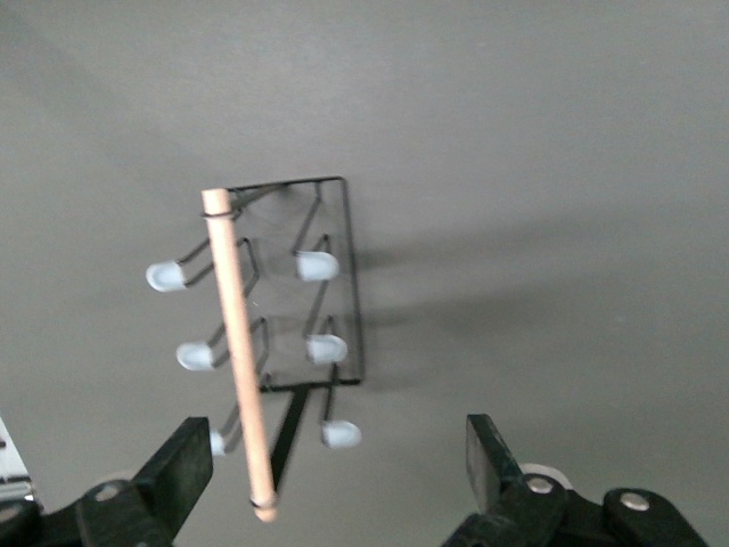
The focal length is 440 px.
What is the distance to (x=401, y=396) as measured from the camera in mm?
498

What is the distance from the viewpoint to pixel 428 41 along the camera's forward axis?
397 millimetres

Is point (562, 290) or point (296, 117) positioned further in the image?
point (562, 290)

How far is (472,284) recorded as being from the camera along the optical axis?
0.46m

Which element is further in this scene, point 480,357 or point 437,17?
point 480,357

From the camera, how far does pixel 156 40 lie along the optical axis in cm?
40.3

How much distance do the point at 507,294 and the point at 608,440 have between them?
8.72 inches

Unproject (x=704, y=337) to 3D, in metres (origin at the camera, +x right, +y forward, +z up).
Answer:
(0.360, 0.468, -0.064)

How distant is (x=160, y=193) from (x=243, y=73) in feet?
0.47

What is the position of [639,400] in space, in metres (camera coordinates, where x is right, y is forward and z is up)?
(0.305, 0.492, -0.137)

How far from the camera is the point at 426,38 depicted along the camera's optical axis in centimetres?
39.6

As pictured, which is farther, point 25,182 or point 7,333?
point 7,333

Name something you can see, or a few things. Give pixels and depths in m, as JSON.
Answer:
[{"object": "rod", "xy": [239, 343], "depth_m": 0.284}]

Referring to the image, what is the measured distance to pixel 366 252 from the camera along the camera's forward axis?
45.3 cm

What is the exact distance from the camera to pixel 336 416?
508 mm

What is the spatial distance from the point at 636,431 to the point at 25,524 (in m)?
0.57

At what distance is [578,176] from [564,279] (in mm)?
105

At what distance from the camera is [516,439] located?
511mm
